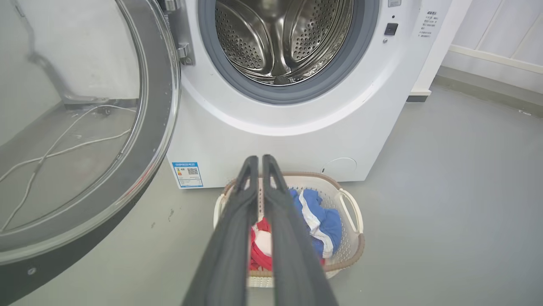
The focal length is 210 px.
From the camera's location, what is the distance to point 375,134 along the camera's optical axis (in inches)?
22.30

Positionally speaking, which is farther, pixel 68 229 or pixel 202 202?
pixel 202 202

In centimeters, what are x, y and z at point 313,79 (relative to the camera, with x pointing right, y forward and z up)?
(10.4, 49.2, 16.0)

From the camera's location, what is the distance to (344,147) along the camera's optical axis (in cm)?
58.9

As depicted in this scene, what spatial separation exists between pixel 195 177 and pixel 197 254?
0.207 m

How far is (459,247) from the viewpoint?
21.98 inches

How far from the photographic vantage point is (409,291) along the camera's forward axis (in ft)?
1.568

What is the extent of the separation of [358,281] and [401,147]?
619mm

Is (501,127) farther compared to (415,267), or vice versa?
(501,127)

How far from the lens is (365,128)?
0.548 metres

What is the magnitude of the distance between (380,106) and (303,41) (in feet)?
1.344

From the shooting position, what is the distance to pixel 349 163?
2.086 ft

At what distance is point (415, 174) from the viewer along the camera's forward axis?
2.521 ft

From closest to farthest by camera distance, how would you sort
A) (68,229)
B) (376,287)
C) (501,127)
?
(68,229) < (376,287) < (501,127)

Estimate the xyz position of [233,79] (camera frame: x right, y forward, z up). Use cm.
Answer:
(-7.9, 45.4, 14.7)

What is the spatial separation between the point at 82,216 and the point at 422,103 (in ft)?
4.924

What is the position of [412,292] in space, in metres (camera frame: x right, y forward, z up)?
(0.339, 0.477, -0.344)

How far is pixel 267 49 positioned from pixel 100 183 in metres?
0.684

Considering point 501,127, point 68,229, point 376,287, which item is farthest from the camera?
point 501,127

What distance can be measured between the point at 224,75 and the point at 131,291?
0.531 meters

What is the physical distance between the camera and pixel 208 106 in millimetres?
480

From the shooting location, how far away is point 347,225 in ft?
1.547

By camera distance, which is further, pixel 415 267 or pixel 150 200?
pixel 150 200
